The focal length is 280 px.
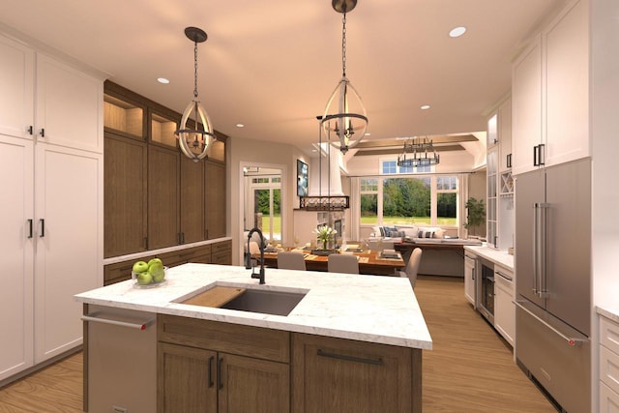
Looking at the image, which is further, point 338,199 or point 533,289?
point 338,199

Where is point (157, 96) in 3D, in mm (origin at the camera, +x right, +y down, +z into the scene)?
(-1903, -1377, 3471)

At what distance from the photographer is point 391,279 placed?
6.54 ft

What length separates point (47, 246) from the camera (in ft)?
8.02

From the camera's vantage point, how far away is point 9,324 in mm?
2211

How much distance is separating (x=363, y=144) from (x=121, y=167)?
6.65 metres

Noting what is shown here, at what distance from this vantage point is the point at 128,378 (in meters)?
1.57

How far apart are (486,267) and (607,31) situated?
102 inches

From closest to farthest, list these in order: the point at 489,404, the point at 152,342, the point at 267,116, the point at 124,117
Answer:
the point at 152,342 < the point at 489,404 < the point at 124,117 < the point at 267,116

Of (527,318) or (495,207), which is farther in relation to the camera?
(495,207)

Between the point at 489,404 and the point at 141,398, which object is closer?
the point at 141,398

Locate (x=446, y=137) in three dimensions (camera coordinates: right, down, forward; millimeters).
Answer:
(4114, -2064, 8352)

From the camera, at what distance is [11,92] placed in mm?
2219

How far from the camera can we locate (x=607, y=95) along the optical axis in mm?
1604

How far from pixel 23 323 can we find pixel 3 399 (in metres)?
0.53

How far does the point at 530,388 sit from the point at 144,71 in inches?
177

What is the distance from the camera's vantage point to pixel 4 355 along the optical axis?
2.18 metres

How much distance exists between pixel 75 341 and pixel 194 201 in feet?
7.40

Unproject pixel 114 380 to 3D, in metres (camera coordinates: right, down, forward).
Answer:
(-1.12, 1.00, 1.60)

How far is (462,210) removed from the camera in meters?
9.88

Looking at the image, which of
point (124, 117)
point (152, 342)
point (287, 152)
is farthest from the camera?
point (287, 152)

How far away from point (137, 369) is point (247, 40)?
2.44m

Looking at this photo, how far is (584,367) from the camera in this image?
5.49ft
